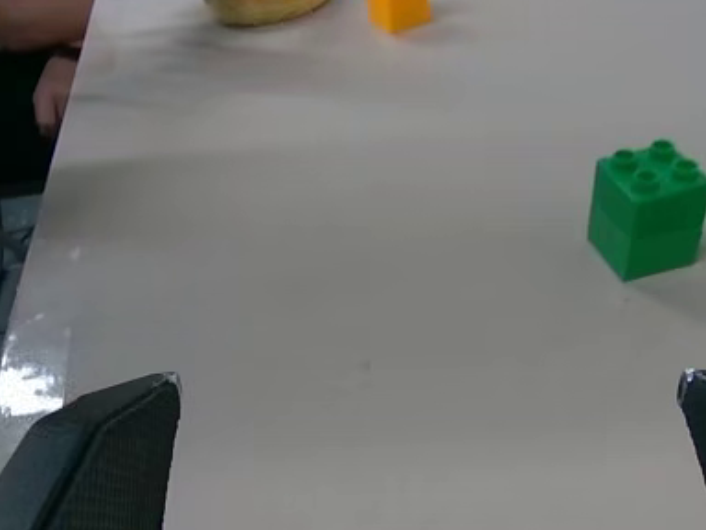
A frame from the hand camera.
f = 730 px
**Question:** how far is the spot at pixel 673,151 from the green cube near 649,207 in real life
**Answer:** 26 millimeters

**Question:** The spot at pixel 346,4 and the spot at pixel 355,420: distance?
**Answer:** 381 millimeters

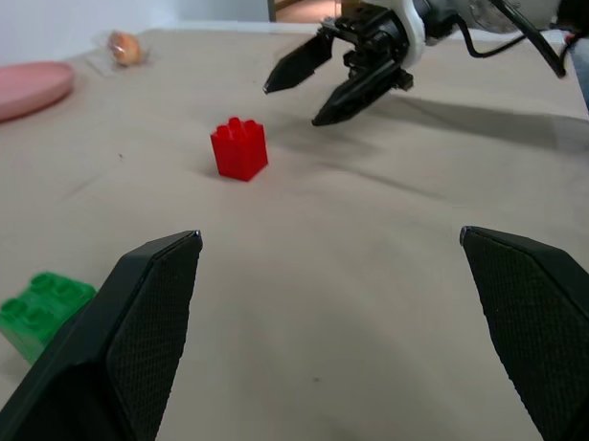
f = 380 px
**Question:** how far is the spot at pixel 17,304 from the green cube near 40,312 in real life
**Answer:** 13 millimeters

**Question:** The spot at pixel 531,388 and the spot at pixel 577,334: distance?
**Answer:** 18 millimeters

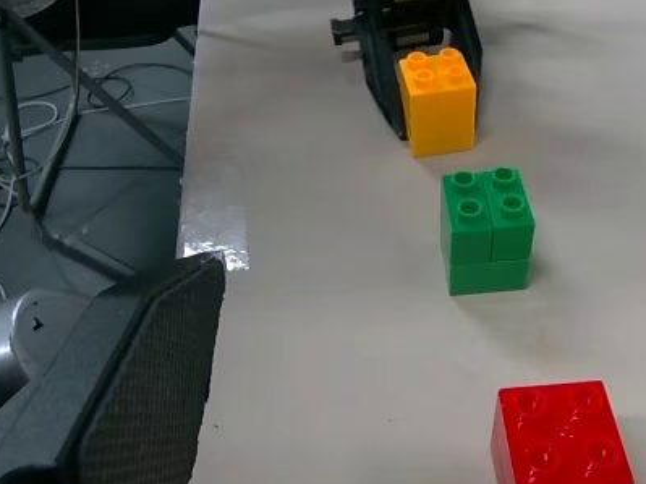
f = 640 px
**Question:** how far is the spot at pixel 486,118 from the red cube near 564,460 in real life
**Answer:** 197 millimeters

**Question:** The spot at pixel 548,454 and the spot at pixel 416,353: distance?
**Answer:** 77 millimeters

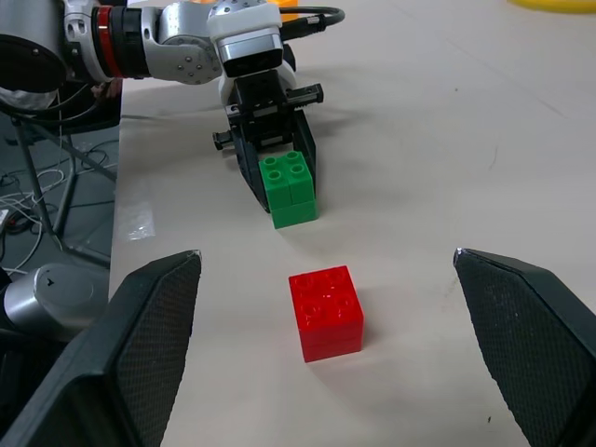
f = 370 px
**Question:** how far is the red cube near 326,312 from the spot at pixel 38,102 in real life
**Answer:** 324 millimeters

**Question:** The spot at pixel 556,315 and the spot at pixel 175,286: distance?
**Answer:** 74 millimeters

